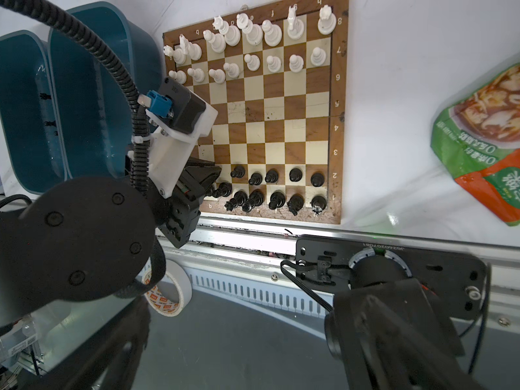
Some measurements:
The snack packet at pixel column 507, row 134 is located 268 mm from the end effector's fingertips.
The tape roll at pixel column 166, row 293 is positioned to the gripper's left.
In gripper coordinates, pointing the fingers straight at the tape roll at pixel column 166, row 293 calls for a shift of 166 mm left and 277 mm down.
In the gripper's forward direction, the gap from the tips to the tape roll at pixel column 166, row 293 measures 227 mm.
